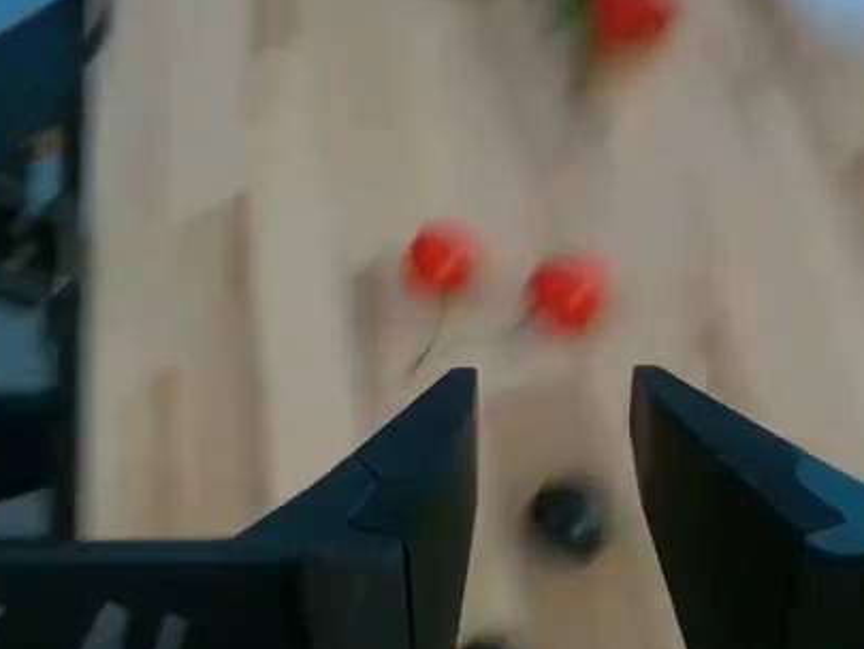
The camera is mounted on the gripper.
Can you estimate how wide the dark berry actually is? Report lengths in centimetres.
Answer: To fit around the dark berry, the fingers should spread 2.2 centimetres.
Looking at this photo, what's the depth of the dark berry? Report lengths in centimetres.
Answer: The photo places the dark berry at a depth of 20.5 centimetres.
